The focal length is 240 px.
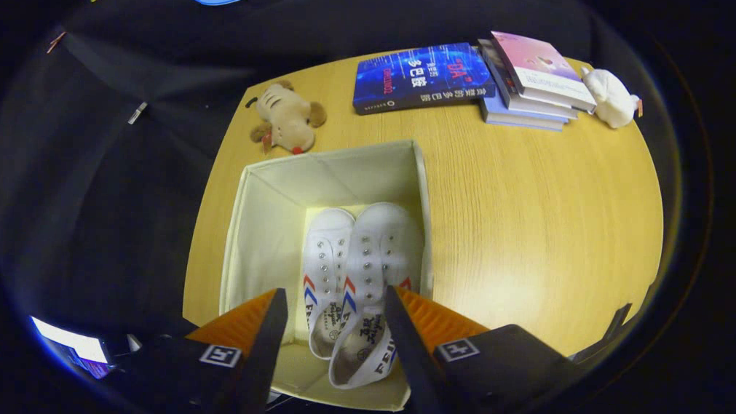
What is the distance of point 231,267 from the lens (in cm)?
22.1

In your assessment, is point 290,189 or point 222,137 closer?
point 290,189

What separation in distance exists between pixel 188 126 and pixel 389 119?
87.3 cm

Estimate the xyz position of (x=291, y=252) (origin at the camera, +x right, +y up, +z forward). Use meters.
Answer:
(-0.111, -0.079, 0.333)

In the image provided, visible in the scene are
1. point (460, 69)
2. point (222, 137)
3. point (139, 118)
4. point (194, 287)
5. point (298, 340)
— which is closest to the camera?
point (298, 340)

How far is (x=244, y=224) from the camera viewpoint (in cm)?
24.6

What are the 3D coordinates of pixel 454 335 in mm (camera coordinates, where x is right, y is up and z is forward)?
(40, -64, 86)

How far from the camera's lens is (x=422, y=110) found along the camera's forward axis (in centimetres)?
41.7

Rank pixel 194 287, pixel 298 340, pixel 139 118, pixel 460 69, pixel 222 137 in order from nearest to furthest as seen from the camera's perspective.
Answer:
pixel 298 340
pixel 460 69
pixel 194 287
pixel 139 118
pixel 222 137

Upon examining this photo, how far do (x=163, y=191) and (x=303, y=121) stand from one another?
707 mm

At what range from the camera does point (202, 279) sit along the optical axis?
16.61 inches

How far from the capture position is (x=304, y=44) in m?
0.54

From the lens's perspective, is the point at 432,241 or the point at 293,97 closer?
the point at 432,241

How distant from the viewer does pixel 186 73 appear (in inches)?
21.86

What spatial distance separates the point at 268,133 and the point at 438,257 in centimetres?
41.2

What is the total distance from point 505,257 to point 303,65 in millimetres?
800

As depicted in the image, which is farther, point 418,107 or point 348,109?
point 348,109

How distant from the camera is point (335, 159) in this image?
9.49 inches

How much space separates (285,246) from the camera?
0.32 m

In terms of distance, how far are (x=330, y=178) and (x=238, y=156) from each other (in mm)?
405

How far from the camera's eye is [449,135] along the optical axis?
384mm

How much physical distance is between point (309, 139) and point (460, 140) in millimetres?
281

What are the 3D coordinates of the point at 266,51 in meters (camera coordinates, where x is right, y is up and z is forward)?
(-0.299, 0.566, 0.548)
